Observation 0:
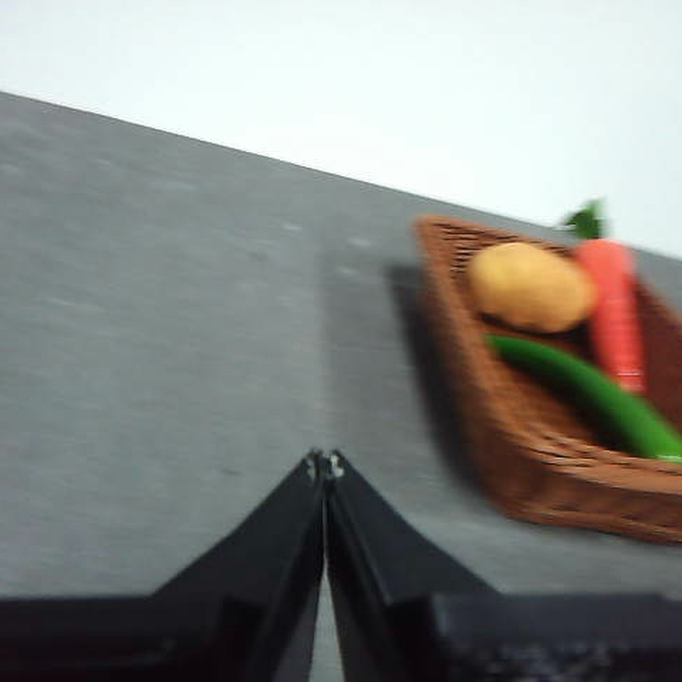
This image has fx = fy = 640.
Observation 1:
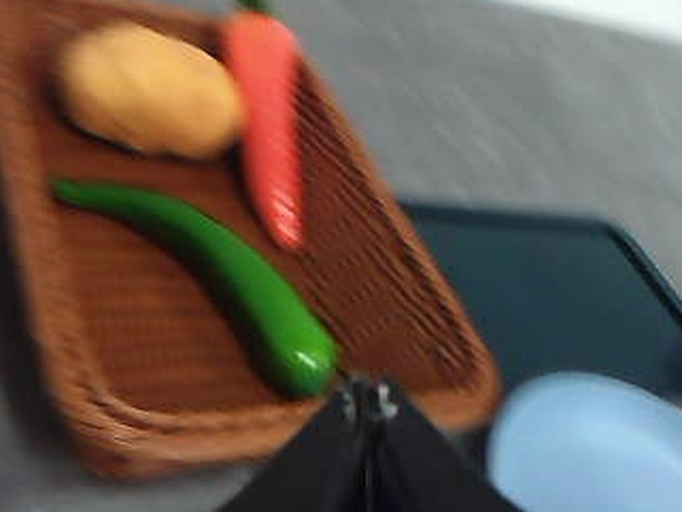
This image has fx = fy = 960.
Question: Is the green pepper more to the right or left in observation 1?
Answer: left

